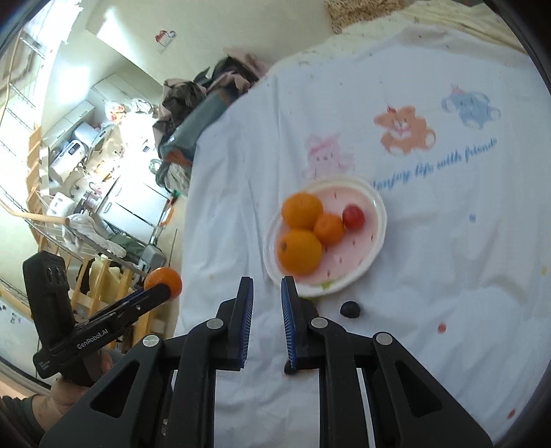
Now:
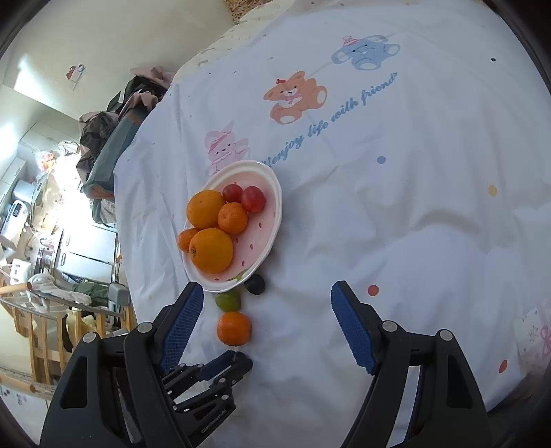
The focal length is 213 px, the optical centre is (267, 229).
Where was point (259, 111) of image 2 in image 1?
[368, 131]
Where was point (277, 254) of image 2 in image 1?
[368, 276]
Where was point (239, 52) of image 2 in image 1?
[344, 64]
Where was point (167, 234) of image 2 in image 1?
[247, 221]
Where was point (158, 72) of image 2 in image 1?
[251, 59]
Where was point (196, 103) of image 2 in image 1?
[297, 102]
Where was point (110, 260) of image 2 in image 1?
[154, 223]
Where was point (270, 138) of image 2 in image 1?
[377, 163]
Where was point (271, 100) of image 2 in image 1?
[381, 126]
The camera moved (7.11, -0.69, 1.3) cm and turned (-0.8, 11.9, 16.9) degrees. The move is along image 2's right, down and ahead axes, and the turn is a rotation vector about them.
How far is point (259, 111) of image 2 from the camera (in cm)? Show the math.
Match in image 1: (368, 131)
Lens distortion: too large to triangulate
Depth ≈ 34.9 cm
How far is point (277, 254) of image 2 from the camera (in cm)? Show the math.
Match in image 1: (368, 276)
Lens distortion: too large to triangulate
Depth ≈ 24.5 cm
